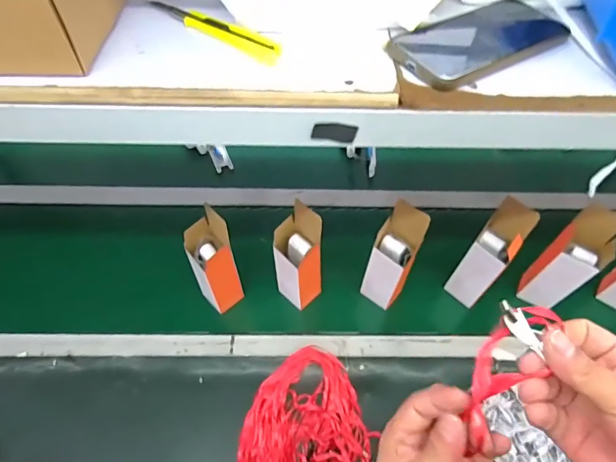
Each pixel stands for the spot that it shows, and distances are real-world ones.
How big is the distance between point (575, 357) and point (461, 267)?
50.4 centimetres

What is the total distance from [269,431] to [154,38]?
588mm

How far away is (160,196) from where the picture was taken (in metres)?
1.02

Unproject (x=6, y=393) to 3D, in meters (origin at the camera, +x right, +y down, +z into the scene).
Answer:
(-0.509, 0.274, 0.720)

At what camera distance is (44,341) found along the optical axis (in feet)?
2.49

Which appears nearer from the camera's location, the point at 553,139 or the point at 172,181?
the point at 553,139

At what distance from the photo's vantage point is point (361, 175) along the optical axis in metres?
1.02

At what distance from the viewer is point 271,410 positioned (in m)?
0.70

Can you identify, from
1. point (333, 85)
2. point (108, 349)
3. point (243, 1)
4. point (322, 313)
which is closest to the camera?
point (333, 85)

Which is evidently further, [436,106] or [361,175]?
[361,175]

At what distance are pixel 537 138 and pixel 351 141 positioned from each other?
0.543ft

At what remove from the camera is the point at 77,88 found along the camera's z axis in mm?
332

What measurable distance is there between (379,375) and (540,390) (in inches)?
18.93

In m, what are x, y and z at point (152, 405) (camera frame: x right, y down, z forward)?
(-0.264, 0.297, 0.721)

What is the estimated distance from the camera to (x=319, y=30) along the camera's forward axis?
383 millimetres

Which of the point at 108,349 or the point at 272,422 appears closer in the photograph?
the point at 272,422

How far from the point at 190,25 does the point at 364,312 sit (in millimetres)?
735

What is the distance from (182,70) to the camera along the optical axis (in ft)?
1.14

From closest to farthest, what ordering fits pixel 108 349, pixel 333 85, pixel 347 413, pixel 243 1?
pixel 333 85
pixel 243 1
pixel 347 413
pixel 108 349

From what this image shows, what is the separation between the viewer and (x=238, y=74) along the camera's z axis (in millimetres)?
347

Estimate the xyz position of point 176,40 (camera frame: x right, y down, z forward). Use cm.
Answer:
(-11.3, -16.5, 36.9)

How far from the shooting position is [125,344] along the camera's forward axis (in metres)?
0.77

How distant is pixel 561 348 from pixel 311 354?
20.41 inches
